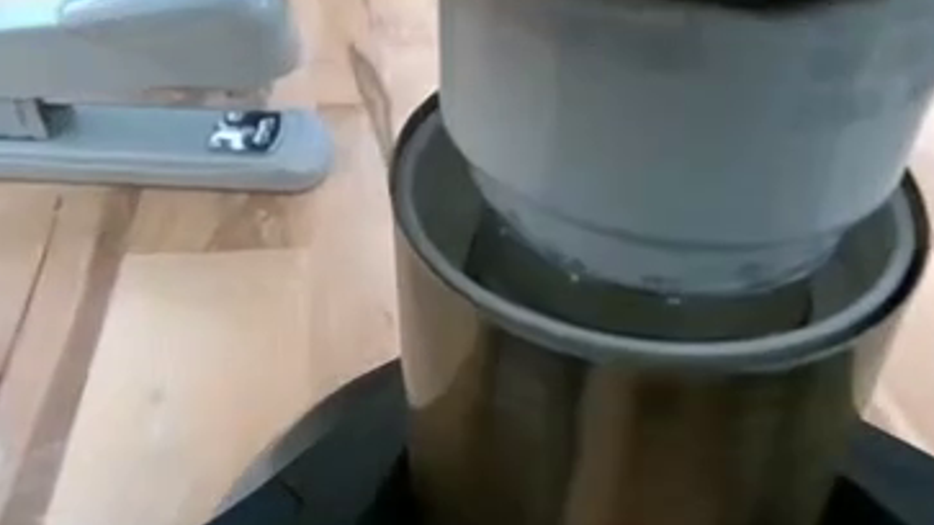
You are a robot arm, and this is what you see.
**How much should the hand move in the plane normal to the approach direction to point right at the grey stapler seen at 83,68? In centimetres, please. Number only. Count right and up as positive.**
-11.8, 3.2

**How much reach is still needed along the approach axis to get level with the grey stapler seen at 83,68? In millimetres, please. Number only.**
109

